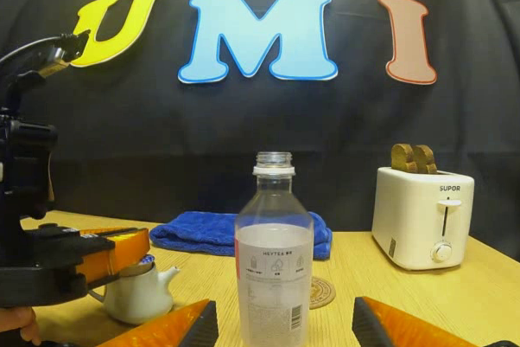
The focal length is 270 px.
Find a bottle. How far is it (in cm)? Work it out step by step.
Pixel: (275, 228)
Edge pixels: (235, 257), (312, 257)
Size in the image = 312 − 235 = 77 px
True size ≈ 5.4 cm
Depth = focal length × true size ÷ size in the image = 270 × 5.4 ÷ 77 = 18.9 cm
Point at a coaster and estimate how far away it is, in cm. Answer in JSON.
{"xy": [320, 288], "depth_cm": 33.6}
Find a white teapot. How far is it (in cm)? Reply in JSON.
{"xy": [136, 298], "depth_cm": 22.5}
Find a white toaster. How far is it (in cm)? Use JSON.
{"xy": [424, 202], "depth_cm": 35.0}
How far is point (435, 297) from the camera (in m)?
0.290
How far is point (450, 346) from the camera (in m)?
0.076
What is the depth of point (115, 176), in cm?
62.7
